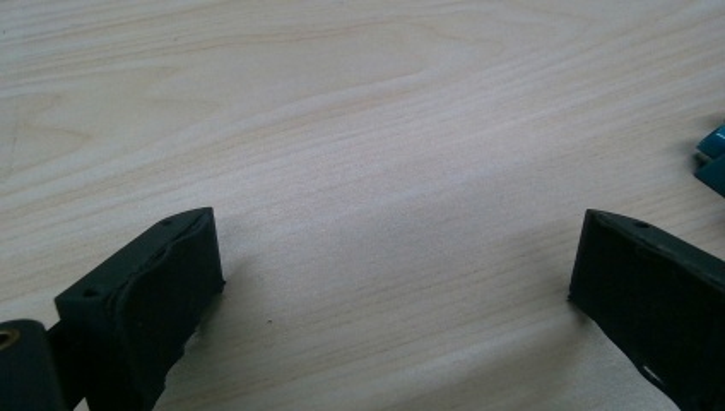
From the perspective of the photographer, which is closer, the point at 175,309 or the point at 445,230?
the point at 175,309

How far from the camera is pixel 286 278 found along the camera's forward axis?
0.098 metres

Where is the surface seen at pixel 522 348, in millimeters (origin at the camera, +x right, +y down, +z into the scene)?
(39, 35, 90)

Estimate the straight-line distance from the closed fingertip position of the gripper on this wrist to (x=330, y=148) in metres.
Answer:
0.032

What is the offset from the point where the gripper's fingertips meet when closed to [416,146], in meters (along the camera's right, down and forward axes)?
(0.007, -0.026, 0.003)

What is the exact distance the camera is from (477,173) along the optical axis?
0.366ft

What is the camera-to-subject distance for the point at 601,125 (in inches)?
4.70

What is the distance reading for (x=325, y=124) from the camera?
0.121 m

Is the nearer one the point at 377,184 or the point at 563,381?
the point at 563,381

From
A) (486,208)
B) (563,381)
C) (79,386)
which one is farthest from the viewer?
(486,208)

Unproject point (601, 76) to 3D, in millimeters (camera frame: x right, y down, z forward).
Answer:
(84, -45, 129)

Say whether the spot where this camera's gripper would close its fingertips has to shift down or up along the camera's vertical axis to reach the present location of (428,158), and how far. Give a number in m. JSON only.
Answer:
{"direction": "up", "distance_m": 0.022}

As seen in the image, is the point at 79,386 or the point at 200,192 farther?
the point at 200,192

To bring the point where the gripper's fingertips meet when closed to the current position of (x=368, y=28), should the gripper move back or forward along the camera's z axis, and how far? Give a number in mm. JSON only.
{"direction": "forward", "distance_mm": 27}

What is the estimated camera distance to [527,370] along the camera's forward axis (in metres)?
0.087

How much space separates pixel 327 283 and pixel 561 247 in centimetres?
6.4

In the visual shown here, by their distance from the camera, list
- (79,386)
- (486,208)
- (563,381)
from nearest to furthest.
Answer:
1. (79,386)
2. (563,381)
3. (486,208)

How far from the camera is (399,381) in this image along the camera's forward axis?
87 mm

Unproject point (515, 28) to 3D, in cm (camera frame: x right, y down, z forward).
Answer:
(5.8, -6.8, 14.0)

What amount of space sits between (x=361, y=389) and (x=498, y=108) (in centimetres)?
9.5

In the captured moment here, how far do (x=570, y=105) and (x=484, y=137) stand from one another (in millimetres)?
33

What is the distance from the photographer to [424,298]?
0.313ft

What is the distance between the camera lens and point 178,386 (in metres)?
0.087

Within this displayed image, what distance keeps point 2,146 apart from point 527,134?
16.8 centimetres

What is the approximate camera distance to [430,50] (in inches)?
5.32
